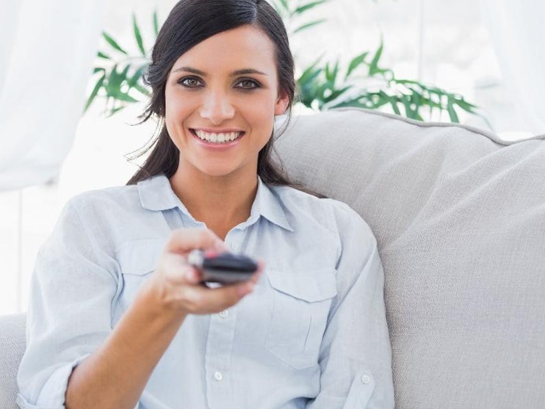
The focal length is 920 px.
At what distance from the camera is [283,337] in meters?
1.44

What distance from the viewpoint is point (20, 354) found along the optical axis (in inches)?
55.4

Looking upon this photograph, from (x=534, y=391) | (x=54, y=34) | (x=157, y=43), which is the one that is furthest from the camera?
(x=54, y=34)

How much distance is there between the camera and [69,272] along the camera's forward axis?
1.35m

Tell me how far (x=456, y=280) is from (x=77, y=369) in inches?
23.1

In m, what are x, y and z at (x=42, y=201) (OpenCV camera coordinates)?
(-0.79, -0.01, 3.11)

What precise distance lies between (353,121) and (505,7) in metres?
0.79

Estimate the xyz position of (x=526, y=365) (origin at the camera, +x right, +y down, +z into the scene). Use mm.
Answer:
(357, 226, 1312)

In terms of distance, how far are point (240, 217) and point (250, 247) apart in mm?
74

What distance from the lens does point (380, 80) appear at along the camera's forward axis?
8.68ft

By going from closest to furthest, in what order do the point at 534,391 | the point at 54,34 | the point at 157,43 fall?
the point at 534,391, the point at 157,43, the point at 54,34

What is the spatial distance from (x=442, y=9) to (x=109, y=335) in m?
1.97

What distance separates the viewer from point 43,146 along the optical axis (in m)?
2.31

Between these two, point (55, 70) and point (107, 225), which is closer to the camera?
point (107, 225)

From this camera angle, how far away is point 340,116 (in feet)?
5.80

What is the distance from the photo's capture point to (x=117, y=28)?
2.97m

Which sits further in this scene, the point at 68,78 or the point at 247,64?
the point at 68,78

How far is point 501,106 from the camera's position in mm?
2872

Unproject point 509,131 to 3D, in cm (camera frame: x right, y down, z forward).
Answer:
(73, -22, 286)

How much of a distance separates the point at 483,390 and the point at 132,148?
1.94 metres

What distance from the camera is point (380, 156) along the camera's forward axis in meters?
1.64

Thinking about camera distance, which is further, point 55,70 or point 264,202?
point 55,70

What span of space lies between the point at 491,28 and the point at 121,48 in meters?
0.98
